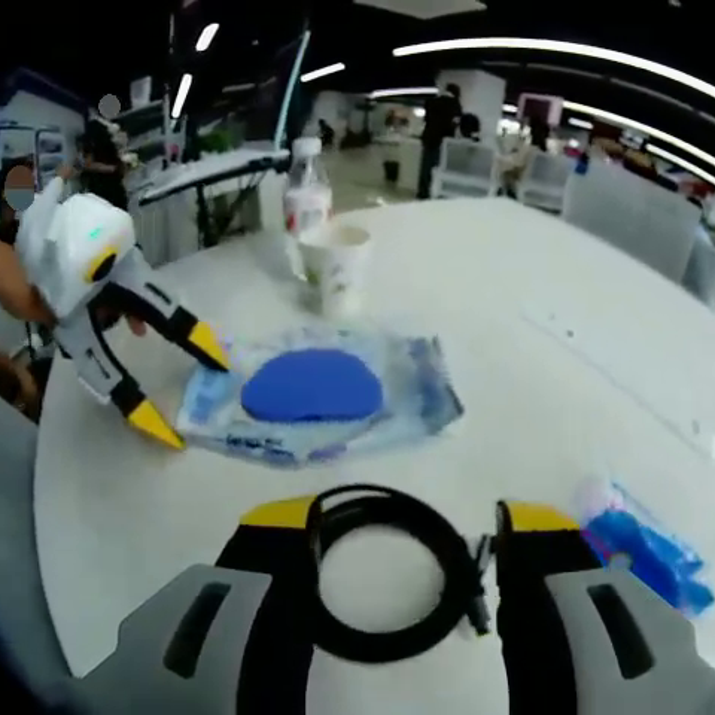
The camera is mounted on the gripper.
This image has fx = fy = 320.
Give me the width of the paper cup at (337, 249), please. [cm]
6.4
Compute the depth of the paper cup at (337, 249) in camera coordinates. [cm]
26.8
